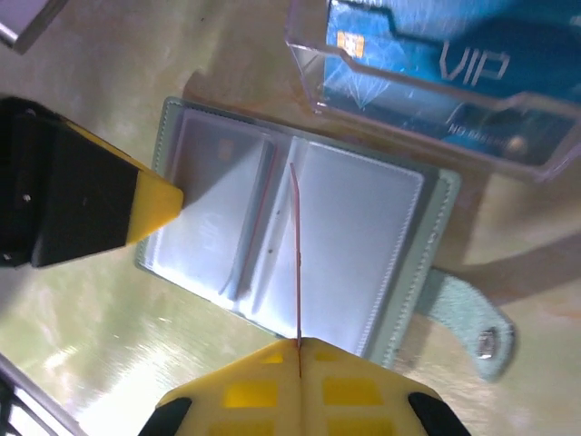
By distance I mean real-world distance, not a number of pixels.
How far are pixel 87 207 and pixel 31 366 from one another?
223 mm

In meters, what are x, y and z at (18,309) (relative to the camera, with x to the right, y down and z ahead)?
(-0.222, 0.073, 0.283)

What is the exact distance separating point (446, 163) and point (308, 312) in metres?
0.092

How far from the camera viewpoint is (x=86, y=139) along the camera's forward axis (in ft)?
0.458

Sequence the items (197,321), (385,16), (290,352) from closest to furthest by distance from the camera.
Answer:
(290,352)
(385,16)
(197,321)

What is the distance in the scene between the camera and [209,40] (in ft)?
0.625

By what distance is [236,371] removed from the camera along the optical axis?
2.87 inches

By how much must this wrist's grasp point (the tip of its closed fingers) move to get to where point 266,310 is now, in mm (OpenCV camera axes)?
(-15, 10, 87)

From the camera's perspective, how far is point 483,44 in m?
0.108

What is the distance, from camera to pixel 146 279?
0.223 meters

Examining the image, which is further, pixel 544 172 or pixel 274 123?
pixel 274 123

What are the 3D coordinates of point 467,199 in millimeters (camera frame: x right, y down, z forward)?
(73, -8, 146)

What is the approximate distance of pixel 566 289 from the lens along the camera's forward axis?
0.135 m

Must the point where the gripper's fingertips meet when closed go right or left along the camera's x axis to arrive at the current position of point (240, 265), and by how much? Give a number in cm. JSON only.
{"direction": "left", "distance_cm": 2.9}

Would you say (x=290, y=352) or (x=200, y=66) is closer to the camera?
(x=290, y=352)

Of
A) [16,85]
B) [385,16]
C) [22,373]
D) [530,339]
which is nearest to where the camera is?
[385,16]

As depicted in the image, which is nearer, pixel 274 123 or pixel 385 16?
pixel 385 16

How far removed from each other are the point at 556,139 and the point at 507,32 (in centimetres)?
4.0

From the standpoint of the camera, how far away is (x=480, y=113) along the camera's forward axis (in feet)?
0.386

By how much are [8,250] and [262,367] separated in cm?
12.3

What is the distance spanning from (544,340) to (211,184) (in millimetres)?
163

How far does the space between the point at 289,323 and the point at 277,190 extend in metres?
0.066

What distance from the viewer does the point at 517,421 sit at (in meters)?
0.145

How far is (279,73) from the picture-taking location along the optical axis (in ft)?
0.576

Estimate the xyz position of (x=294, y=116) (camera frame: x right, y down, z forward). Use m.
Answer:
(0.001, -0.050, 0.174)

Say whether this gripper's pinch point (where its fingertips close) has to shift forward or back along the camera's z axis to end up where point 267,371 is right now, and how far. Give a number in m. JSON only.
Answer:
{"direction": "back", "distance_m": 0.020}

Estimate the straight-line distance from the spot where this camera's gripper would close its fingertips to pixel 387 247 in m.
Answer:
0.076
